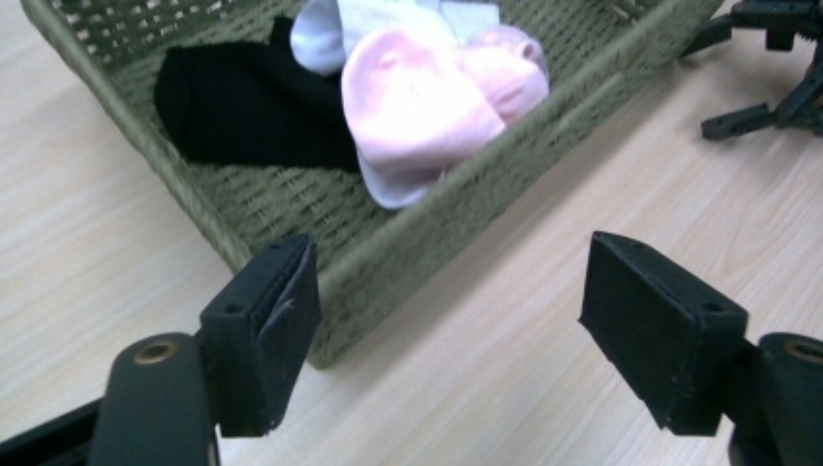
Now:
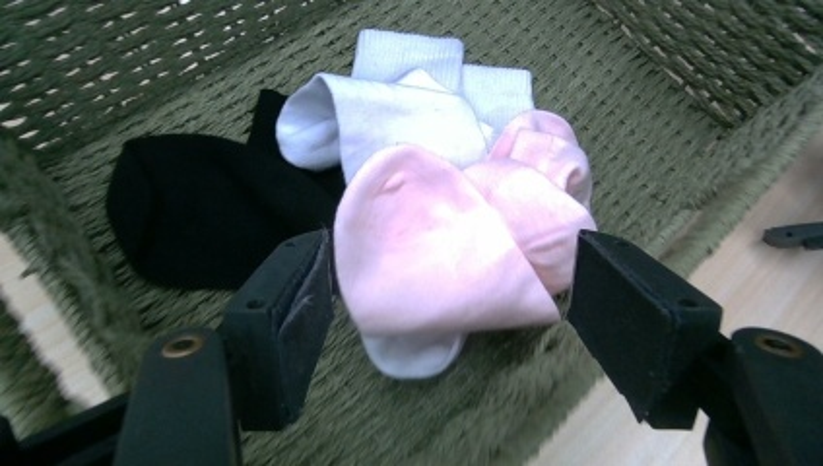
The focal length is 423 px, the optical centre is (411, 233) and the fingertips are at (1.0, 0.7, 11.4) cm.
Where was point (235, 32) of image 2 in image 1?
out of view
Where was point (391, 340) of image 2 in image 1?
[389, 179]
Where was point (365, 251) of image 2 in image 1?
[366, 103]
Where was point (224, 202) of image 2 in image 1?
[250, 96]
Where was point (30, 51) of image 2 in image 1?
out of view
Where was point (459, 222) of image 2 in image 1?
[439, 88]
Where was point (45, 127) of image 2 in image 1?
[101, 45]
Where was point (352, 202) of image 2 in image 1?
[353, 68]
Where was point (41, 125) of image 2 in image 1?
[99, 42]
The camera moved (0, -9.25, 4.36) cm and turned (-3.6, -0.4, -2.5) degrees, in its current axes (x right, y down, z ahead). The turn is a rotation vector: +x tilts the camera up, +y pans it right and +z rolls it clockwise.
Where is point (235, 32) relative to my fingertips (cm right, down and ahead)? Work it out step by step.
Same point in image 1: out of view, so can't triangulate
Depth by eye ≈ 25.5 cm
Right of the camera ≈ -10.7 cm
Down from the camera ≈ -12.3 cm
Offset = (right, down, depth) - fingertips = (-10.7, -12.3, 25.5) - (1.0, 0.7, 11.4) = (-11.7, -13.0, 14.1) cm
Between the fingers? no
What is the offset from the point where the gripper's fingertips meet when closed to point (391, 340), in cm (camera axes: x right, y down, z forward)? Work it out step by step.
Same point in image 1: (389, 179)
Lens distortion: small
Without the rotation = (389, 179) rotated by (3.6, 0.4, 2.5) degrees = (395, 151)
Disparity in y = 151 - 340 = -189 px
Pixels from centre = 151 - 233 = -82 px
Depth = (focal length × move down - pixels from centre × move ahead) / disparity = (423 × (-9.25) - (-82) × 4.36) / (-189) = (-3912.75 - (-357.52)) / (-189) = -3555.23 / (-189) = 18.8 cm
Right of the camera = (x - centre x) × depth / focal length = (391 - 411) × 18.8 / 423 = -0.9 cm
Down from the camera = (y - centre y) × depth / focal length = (340 - 233) × 18.8 / 423 = 4.8 cm
Offset = (right, down, depth) - fingertips = (-0.9, 4.8, 18.8) - (1.0, 0.7, 11.4) = (-1.9, 4.1, 7.4) cm
Between the fingers? no
